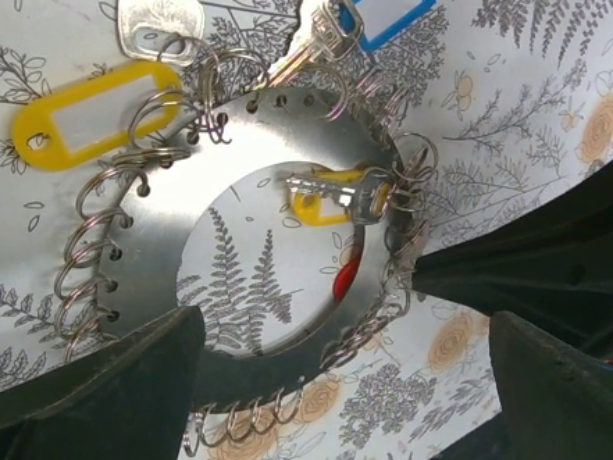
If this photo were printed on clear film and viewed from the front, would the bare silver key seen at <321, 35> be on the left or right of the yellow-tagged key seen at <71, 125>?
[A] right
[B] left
[A] right
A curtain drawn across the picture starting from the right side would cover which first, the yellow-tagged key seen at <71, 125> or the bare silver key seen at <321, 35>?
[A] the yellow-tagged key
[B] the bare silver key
[B] the bare silver key
